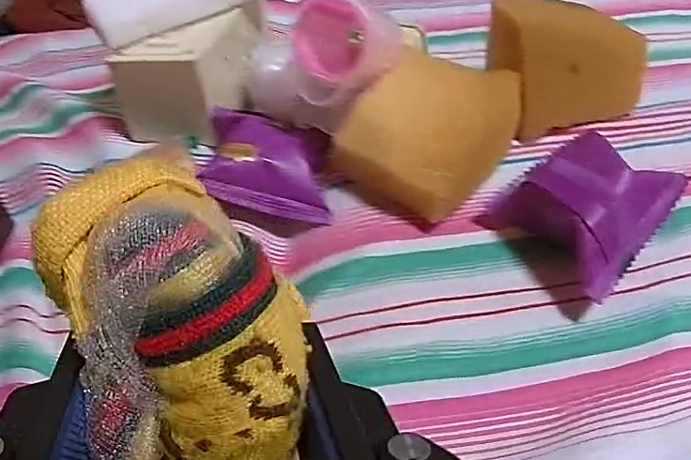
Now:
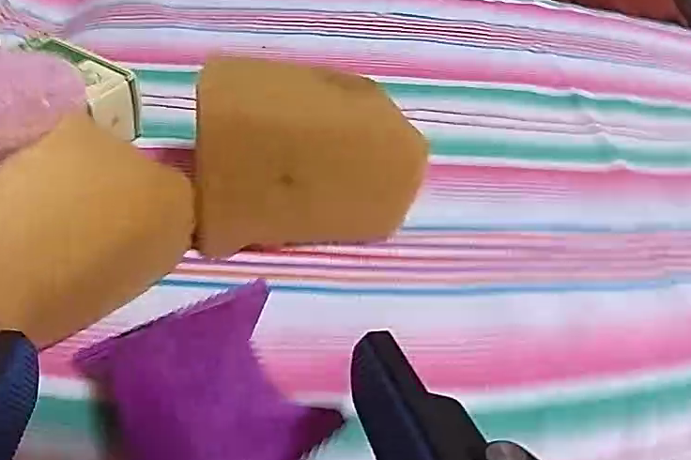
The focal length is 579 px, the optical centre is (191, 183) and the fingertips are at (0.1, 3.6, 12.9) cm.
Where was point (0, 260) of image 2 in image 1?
[415, 147]
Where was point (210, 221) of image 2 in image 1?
[529, 108]
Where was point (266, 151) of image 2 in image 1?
[560, 47]
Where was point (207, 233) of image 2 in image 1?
[527, 120]
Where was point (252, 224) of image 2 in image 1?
[553, 109]
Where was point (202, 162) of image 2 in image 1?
[521, 61]
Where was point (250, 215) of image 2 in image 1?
[553, 101]
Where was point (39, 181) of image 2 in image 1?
[413, 93]
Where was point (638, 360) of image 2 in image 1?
out of view
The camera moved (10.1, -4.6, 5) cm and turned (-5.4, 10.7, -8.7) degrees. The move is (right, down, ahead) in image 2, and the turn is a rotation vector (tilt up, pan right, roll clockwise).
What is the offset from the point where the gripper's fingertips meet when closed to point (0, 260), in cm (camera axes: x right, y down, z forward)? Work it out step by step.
In image 1: (415, 147)
Lens distortion: too large to triangulate
Depth ≈ 16.5 cm
Right of the camera ≈ -5.7 cm
Down from the camera ≈ 2.3 cm
Offset = (right, down, depth) − fingertips = (-5.7, 2.3, 16.5) − (0.1, 3.6, 12.9) = (-5.8, -1.3, 3.6) cm
Is that point where the fingertips would close? no
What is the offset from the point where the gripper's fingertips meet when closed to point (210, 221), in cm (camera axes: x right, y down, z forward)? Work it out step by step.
In image 1: (529, 108)
Lens distortion: too large to triangulate
Depth ≈ 18.6 cm
Right of the camera = (x − centre x) × depth ÷ focal length = (210 − 191) × 18.6 ÷ 579 = 0.6 cm
Down from the camera = (y − centre y) × depth ÷ focal length = (221 − 183) × 18.6 ÷ 579 = 1.2 cm
Offset = (right, down, depth) − fingertips = (0.6, 1.2, 18.6) − (0.1, 3.6, 12.9) = (0.5, -2.4, 5.7) cm
Is that point where the fingertips would close? no
